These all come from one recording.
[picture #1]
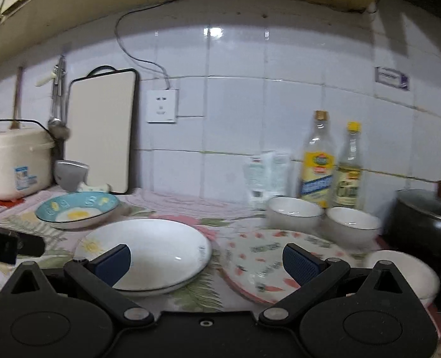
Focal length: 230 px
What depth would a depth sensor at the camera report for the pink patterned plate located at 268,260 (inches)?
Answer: roughly 13.9 inches
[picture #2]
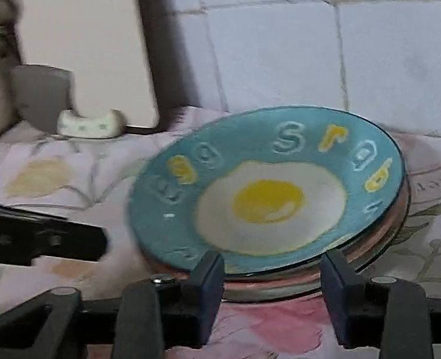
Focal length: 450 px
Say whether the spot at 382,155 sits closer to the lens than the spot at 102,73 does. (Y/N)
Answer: Y
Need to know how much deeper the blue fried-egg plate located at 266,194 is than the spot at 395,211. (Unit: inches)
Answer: roughly 3.1 inches
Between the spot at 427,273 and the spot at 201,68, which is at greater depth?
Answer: the spot at 201,68
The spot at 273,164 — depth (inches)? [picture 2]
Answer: roughly 14.9 inches
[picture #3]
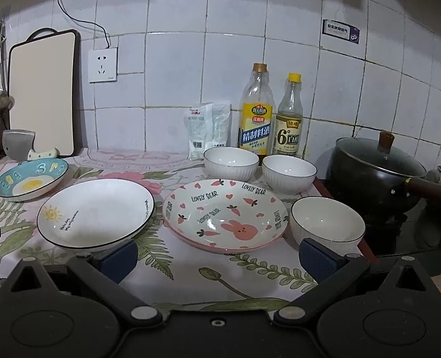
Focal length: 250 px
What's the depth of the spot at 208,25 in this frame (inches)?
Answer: roughly 21.4 inches
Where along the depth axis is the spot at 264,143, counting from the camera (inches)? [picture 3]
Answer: roughly 24.6 inches
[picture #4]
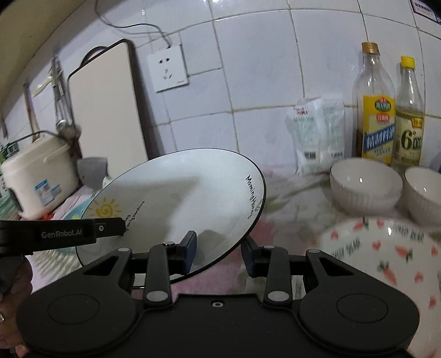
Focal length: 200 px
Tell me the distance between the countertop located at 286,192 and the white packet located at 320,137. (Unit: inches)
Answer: roughly 4.9 inches
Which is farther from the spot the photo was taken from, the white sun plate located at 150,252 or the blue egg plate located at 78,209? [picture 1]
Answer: the blue egg plate
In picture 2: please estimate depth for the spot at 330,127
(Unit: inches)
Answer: roughly 14.7 inches
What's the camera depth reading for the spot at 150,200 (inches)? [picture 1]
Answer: roughly 23.9 inches
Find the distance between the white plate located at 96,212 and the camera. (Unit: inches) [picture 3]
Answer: roughly 15.6 inches
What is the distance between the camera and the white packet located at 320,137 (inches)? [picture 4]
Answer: roughly 13.3 inches
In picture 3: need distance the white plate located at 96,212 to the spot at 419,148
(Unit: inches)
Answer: roughly 39.5 inches
